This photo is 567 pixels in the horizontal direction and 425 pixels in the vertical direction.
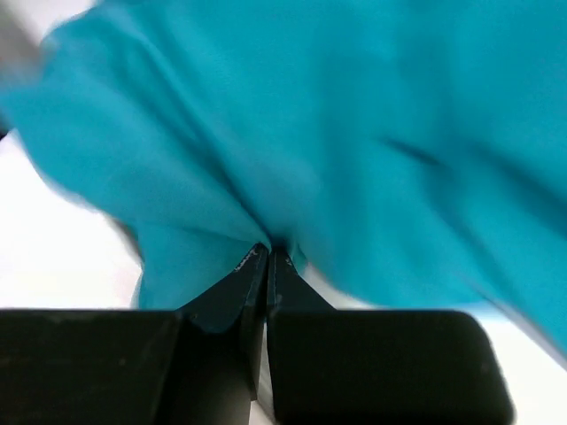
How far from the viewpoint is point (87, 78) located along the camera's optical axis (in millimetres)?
179

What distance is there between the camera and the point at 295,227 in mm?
170

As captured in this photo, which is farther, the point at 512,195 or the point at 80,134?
the point at 80,134

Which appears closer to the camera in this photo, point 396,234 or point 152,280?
point 396,234

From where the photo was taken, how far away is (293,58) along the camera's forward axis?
0.515 feet

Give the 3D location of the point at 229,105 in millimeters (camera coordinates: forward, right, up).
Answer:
(165, -26, 53)

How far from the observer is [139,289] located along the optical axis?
0.704 ft

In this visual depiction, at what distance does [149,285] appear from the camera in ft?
0.646

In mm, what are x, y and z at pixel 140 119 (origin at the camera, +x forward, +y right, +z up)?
(175, -73, 50)

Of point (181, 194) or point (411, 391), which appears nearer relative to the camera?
point (411, 391)

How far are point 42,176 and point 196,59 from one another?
127 mm

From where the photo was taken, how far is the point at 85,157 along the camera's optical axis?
0.187m

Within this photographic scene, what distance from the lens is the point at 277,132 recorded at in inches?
6.42

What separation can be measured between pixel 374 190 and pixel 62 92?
17.1 centimetres

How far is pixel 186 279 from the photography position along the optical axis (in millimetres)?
184

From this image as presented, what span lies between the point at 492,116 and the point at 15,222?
0.914 feet

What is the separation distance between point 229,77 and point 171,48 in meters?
0.033

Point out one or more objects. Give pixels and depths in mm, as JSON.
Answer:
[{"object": "teal cloth", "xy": [257, 181], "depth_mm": 166}]
